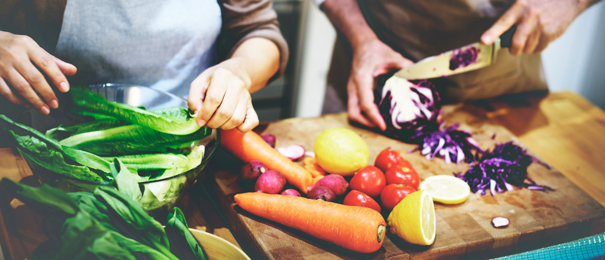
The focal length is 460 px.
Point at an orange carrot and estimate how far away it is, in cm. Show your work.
Position in the image: (320, 218)
Endpoints: (235, 197), (384, 234)
Span in the image = sqrt((384 - 235)^2 + (234 - 197)^2) = 154 px
Real span ≈ 18.7 cm
Depth = focal length * real span / span in the image = 460 * 18.7 / 154 = 55.9 cm
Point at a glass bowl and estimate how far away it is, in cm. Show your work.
Position in the image: (151, 189)
Endpoints: (23, 157), (216, 149)
Span in the image = sqrt((216 - 23)^2 + (157 - 149)^2) = 193 px
Real span ≈ 22.1 cm
Depth = focal length * real span / span in the image = 460 * 22.1 / 193 = 52.7 cm
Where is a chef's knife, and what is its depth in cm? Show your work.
Position in the image: (458, 59)
Endpoints: (395, 75), (511, 41)
Span in the image = sqrt((511 - 395)^2 + (75 - 41)^2) = 121 px
Real span ≈ 21.4 cm
Depth = focal length * real span / span in the image = 460 * 21.4 / 121 = 81.4 cm
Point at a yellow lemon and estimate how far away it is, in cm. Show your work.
Position in the image: (341, 151)
Endpoints: (314, 143), (368, 159)
Span in the image = sqrt((368 - 314)^2 + (159 - 143)^2) = 56 px
Real span ≈ 8.1 cm
Depth = focal length * real span / span in the image = 460 * 8.1 / 56 = 66.5 cm
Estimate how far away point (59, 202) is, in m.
0.399
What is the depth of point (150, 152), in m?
0.587
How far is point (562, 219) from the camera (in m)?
0.642
